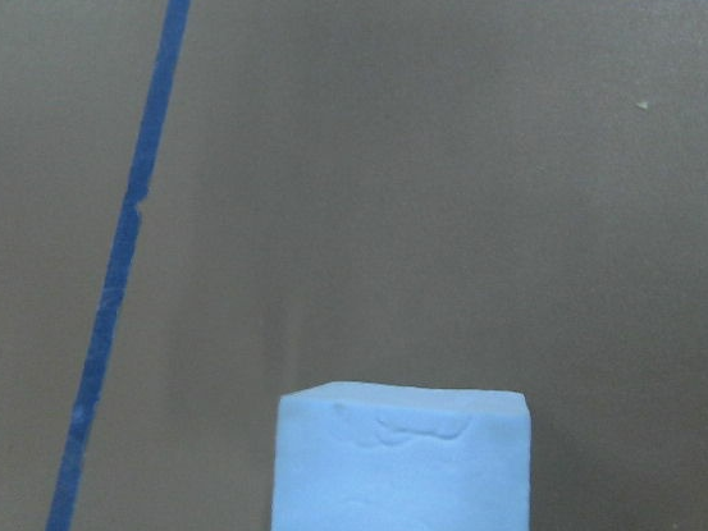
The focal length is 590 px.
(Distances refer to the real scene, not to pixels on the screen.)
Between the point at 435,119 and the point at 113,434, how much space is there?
16.4cm

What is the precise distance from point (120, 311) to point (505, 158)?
152mm

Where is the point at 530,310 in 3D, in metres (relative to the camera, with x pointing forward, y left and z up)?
(0.193, -0.058, -0.015)

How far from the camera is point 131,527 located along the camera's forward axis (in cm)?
21.5

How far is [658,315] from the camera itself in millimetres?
184

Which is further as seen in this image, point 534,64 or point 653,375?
point 534,64

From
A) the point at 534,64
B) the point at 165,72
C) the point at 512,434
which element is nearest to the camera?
the point at 512,434

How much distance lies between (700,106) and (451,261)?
0.10 meters

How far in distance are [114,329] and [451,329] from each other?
12.6cm

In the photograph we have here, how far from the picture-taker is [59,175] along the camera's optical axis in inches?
9.45

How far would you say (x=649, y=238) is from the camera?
0.614ft

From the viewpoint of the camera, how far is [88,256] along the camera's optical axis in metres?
0.23

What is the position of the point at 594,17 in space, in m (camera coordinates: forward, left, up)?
(0.199, -0.083, 0.086)

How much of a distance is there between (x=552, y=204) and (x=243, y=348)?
0.389 feet

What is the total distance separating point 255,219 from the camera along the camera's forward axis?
0.22 m

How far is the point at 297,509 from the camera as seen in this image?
143 millimetres

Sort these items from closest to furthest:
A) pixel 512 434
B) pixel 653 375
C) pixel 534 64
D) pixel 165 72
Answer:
pixel 512 434, pixel 653 375, pixel 534 64, pixel 165 72

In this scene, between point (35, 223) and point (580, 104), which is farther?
point (35, 223)

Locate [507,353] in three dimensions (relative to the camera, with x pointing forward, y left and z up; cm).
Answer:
(19.3, -5.0, -2.9)

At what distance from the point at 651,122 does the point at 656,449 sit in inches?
4.13

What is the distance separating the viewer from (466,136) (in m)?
0.20

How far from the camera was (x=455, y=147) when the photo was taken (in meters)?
0.20

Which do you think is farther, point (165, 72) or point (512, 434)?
point (165, 72)
